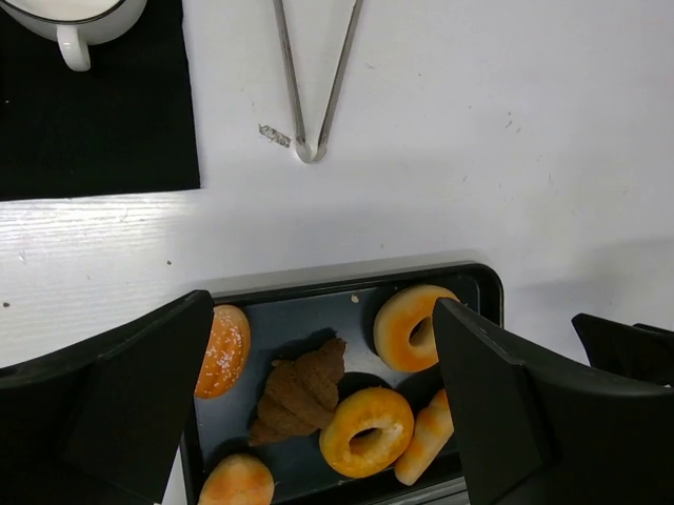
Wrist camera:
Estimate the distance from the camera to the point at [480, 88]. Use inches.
In this image, the depth of the point at [480, 88] is roughly 17.0 inches.
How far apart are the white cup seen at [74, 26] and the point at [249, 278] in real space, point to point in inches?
distance from the white cup seen at [74, 26] to the point at [249, 278] is roughly 8.8 inches
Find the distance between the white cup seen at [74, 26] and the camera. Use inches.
The distance from the camera to the white cup seen at [74, 26] is 10.6 inches.
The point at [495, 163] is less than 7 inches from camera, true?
No.
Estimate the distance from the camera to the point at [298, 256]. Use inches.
The z-distance from the camera to the point at [298, 256] is 15.4 inches.
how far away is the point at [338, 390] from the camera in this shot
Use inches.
From where the picture was taken, the point at [338, 390] is about 16.6 inches away.
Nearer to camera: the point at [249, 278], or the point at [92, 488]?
In the depth comparison of the point at [249, 278] and the point at [92, 488], the closer one is the point at [92, 488].
